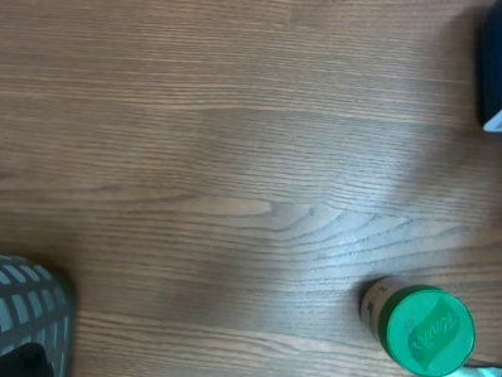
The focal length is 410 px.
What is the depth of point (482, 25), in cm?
38.4
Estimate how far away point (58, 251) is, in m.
0.393
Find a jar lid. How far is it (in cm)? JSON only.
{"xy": [428, 330], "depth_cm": 29.7}
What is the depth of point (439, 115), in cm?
38.4
